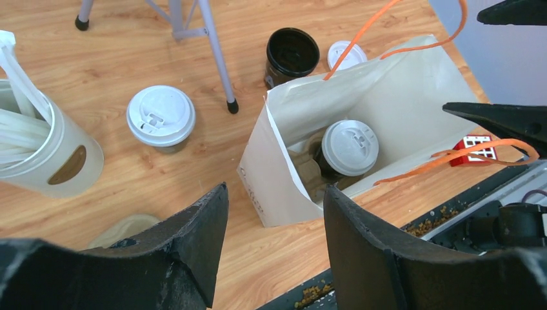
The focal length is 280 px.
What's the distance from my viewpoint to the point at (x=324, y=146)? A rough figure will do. 0.42m
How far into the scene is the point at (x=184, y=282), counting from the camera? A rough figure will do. 0.08m
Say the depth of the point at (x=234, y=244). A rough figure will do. 0.45m
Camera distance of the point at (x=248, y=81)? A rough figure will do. 0.54m
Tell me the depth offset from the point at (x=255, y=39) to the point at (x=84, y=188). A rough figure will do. -0.16m
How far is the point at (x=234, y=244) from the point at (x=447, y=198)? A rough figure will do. 0.44m
